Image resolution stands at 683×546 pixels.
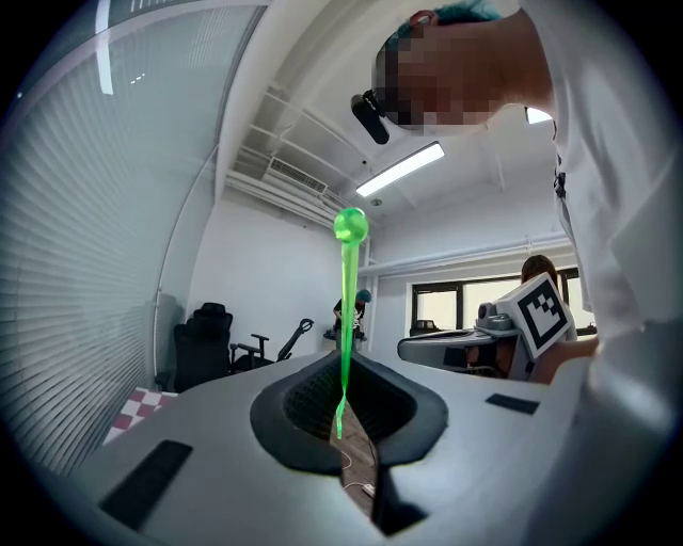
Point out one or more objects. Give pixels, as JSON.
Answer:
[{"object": "star stick", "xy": [346, 309]}]

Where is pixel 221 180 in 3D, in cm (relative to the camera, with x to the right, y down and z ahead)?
(-151.1, -115.8, 157.1)

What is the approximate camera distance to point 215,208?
1.89 m

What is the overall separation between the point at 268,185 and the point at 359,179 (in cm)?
147.0

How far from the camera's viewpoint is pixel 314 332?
2748mm

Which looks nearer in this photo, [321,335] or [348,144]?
[348,144]

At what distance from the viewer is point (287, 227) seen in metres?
2.69

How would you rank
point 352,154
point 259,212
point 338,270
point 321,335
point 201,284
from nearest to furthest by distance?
point 201,284, point 352,154, point 259,212, point 321,335, point 338,270

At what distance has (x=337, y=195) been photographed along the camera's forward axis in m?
2.79

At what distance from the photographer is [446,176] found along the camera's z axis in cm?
208.5

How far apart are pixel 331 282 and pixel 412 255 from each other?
1.62 m

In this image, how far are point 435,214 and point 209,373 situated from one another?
378.7 centimetres

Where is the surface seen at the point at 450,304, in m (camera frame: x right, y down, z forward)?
(1.904, 0.551, 2.503)

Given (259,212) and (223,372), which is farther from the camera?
(259,212)

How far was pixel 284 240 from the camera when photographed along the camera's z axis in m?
2.62

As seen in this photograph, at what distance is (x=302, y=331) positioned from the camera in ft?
5.81

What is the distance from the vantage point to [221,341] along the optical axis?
1201 millimetres

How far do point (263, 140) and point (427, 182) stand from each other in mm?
2663
